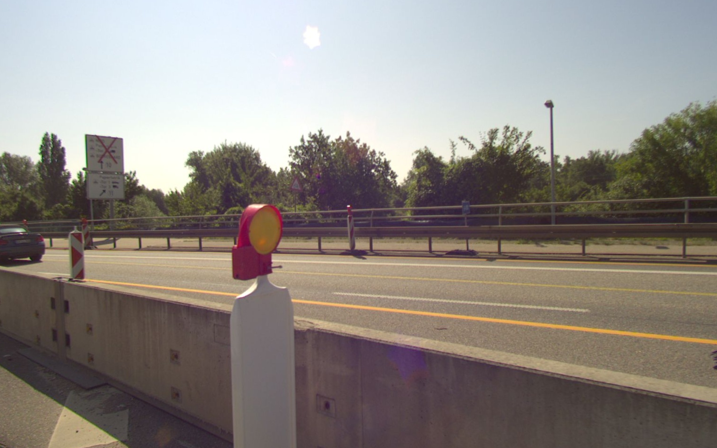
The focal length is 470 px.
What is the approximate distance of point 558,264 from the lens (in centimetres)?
1171

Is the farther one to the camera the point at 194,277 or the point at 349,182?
the point at 349,182

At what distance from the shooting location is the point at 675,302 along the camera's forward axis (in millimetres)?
7144

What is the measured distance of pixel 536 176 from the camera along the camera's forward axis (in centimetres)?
1724

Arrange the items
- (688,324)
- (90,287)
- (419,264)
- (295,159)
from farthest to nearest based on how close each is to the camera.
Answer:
1. (295,159)
2. (419,264)
3. (90,287)
4. (688,324)

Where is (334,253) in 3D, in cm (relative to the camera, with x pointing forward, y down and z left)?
(1632, 100, 85)

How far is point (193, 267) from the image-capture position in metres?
14.3

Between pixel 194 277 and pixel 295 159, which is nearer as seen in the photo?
pixel 194 277

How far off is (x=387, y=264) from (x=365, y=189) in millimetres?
15410

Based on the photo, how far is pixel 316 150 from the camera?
32.3m

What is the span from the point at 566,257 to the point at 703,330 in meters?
7.17

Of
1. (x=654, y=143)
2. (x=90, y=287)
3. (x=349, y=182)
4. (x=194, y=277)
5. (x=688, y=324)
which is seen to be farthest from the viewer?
(x=349, y=182)

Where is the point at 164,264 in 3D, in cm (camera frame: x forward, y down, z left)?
(1580, 136, 670)

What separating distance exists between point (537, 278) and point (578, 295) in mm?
1823

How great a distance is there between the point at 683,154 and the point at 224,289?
14.5m

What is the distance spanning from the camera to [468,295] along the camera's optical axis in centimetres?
827

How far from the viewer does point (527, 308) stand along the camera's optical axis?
6875mm

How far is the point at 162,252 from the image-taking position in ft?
67.8

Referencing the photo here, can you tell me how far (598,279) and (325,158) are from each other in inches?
794

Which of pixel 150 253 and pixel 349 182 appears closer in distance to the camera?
pixel 150 253

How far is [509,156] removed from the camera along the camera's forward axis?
17.9m

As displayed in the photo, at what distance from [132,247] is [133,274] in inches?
526

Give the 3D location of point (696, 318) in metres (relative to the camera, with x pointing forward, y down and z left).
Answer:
(6.11, 1.14, -4.16)
